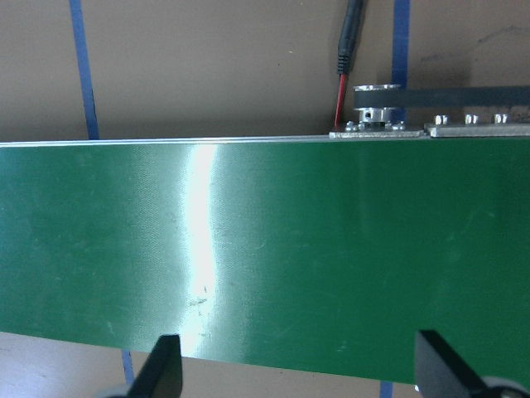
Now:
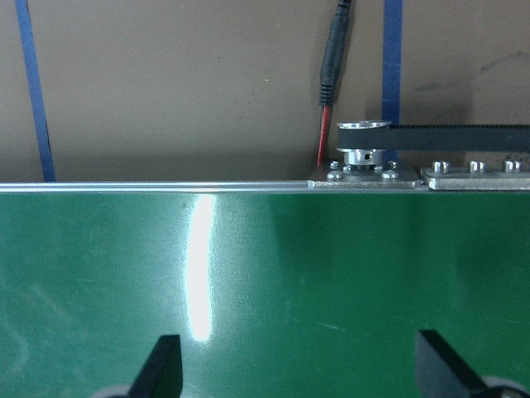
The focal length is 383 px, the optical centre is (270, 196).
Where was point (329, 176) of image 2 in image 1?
[347, 128]
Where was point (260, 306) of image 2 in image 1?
[287, 240]
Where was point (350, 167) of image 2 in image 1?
[364, 124]
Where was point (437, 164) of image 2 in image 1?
[438, 117]
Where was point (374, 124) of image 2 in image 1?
[385, 86]
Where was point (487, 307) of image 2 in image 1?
[477, 236]
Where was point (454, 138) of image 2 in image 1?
[452, 95]
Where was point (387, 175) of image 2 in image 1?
[395, 127]
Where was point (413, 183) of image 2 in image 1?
[418, 133]
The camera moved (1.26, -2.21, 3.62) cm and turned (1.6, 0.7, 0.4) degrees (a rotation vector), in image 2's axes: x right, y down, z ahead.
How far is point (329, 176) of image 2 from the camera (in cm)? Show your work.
In image 1: (347, 128)
Lens distortion: small
Without the rotation = (347, 128) rotated by (-1.6, -0.7, -0.4) degrees = (341, 139)
Disparity in y = 139 - 176 = -37 px
Pixels from centre = 139 - 196 = -57 px
Depth = (focal length * move down - pixels from centre * move ahead) / disparity = (383 * (-2.21) - (-57) * 3.62) / (-37) = (-846.43 - (-206.34)) / (-37) = -640.09 / (-37) = 17.3 cm
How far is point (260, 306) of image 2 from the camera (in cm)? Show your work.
In image 1: (287, 240)
Lens distortion: small
Without the rotation = (287, 240) rotated by (-1.6, -0.7, -0.4) degrees = (283, 251)
Disparity in y = 251 - 306 = -55 px
Pixels from centre = 251 - 196 = 55 px
Depth = (focal length * move down - pixels from centre * move ahead) / disparity = (383 * (-2.21) - 55 * 3.62) / (-55) = (-846.43 - 199.1) / (-55) = -1045.53 / (-55) = 19.0 cm
